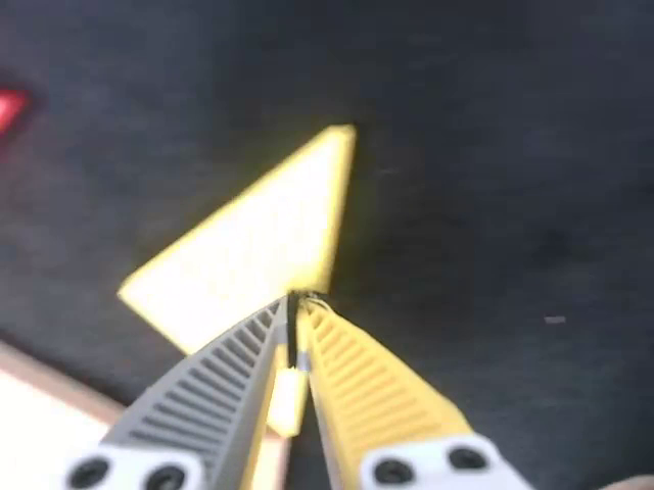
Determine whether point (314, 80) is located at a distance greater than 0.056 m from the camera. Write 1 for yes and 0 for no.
1

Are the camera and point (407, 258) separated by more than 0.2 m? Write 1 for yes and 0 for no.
0

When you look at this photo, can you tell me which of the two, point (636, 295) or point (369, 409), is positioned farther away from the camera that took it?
Farther: point (636, 295)

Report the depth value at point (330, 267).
It's 0.124 m away.

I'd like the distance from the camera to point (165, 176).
Around 0.111 m.

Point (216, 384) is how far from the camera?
Close to 0.093 m.

